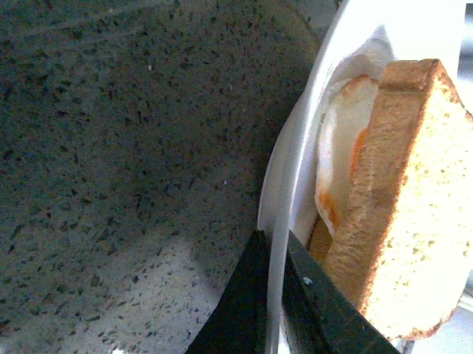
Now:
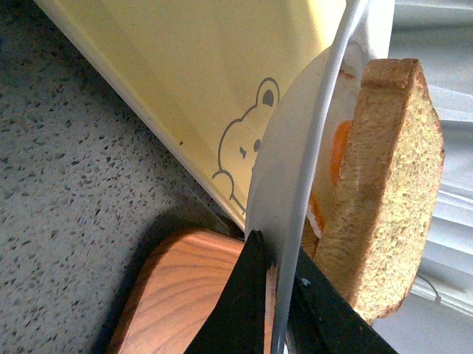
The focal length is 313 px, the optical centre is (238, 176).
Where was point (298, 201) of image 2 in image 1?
moved
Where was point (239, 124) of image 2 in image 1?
hidden
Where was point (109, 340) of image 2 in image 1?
hidden
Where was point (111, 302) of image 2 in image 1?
hidden
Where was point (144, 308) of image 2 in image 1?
hidden
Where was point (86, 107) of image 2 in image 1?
hidden
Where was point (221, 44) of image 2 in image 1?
hidden
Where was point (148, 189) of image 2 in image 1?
hidden
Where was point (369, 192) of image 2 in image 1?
moved
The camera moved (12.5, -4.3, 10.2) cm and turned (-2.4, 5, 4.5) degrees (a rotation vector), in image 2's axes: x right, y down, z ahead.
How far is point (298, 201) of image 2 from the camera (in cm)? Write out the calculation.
In image 1: it moved, so can't triangulate
Depth ≈ 7.1 cm
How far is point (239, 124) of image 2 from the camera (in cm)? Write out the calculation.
In image 1: hidden, so can't triangulate
Depth ≈ 20.4 cm
